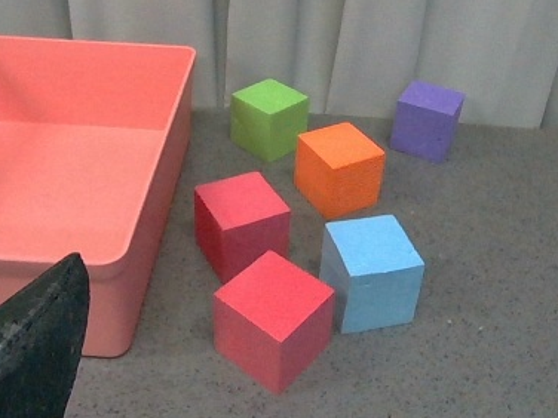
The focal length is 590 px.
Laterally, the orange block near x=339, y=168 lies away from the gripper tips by 5 cm to the right.
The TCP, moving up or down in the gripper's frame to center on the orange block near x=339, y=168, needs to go 20 cm down.
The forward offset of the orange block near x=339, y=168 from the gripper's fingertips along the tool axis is 38 cm.
